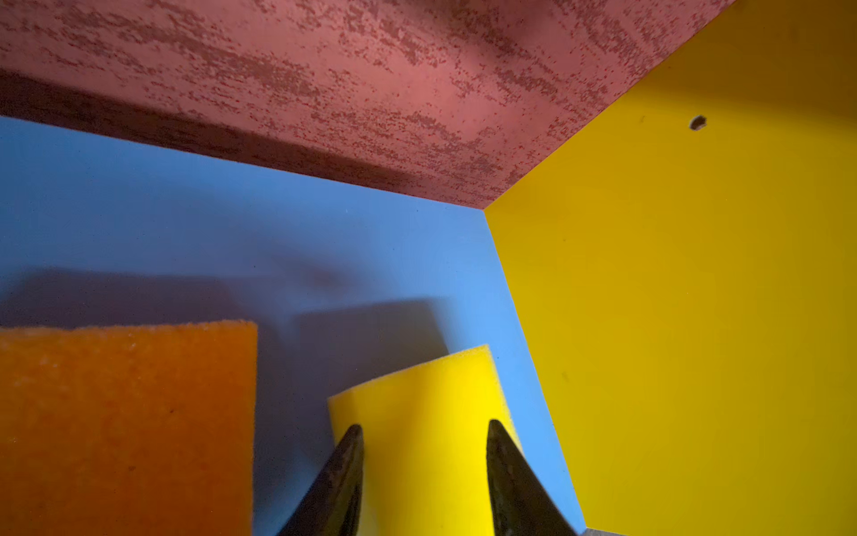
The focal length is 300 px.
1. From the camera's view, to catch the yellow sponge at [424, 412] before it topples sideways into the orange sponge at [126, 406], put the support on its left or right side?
left
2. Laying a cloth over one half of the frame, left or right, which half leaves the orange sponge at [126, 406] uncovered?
right
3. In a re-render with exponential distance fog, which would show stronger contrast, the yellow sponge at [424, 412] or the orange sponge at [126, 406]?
the orange sponge
